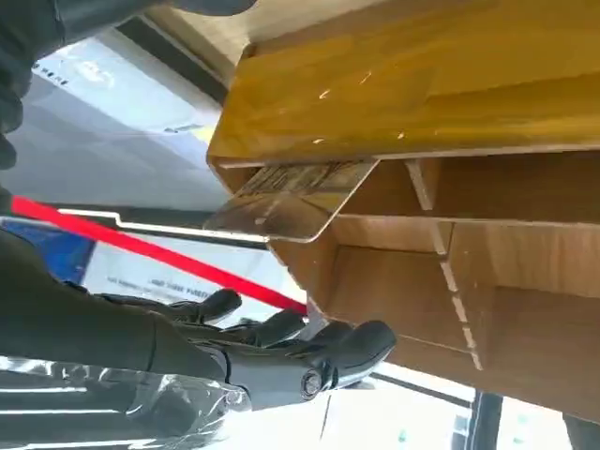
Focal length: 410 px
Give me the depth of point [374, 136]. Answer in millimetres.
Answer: 142 mm
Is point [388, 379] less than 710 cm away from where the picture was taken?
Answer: yep
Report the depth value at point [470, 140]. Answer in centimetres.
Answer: 12.1 cm
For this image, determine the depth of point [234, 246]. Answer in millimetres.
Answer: 3586 mm
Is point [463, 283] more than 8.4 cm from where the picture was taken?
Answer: yep
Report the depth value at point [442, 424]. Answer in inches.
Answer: 124.4 in
